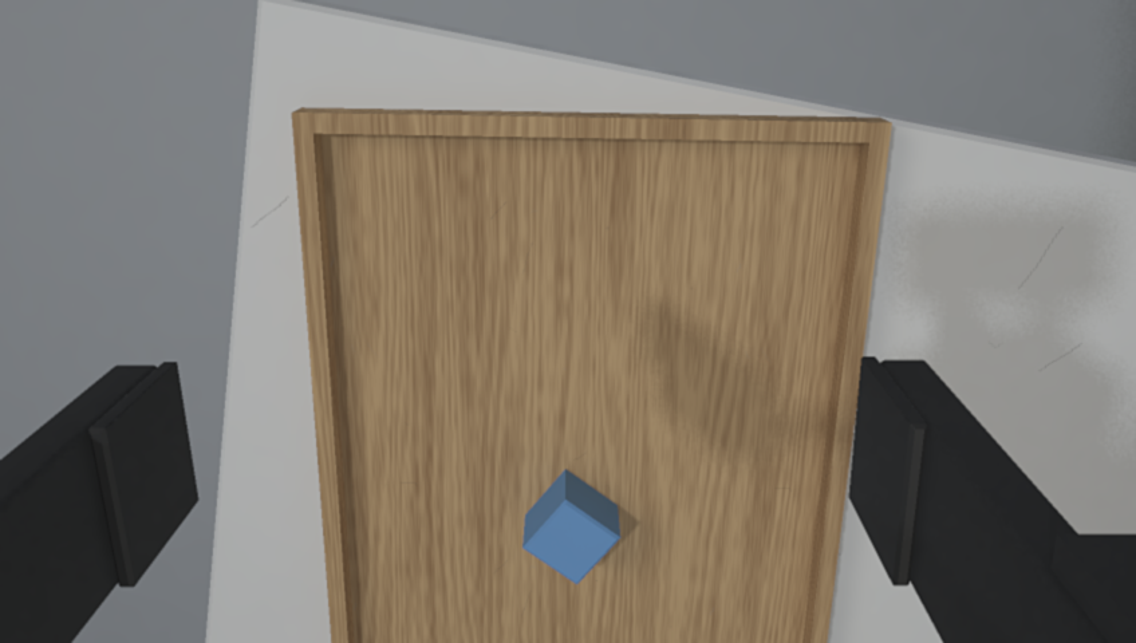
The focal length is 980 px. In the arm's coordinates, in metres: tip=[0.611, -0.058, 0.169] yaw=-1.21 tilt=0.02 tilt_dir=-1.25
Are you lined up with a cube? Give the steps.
Cube: at (571, 527)
Spot straight below the gripper: (548, 148)
Error right in the picture ≈ 0.006 m
Error up in the picture ≈ -0.143 m
Picture right, in the arm's axes = (cos(yaw), sin(yaw)) = (cos(-1.21), sin(-1.21)) = (0.353, -0.936)
Picture up, in the arm's axes = (-sin(yaw), cos(yaw)) = (0.936, 0.353)
Move = error right * picture right + error up * picture up = 0.006 * (0.353, -0.936) + (-0.143) * (0.936, 0.353) = (-0.132, -0.056) m
Goal = tip + move = (0.611, -0.058) + (-0.132, -0.056) = (0.479, -0.114) m
Length of the move = sqrt((-0.132)^2 + (-0.056)^2) = 0.143 m
Lined up (within 0.02 m)? 0.143 >= 0.02, so no
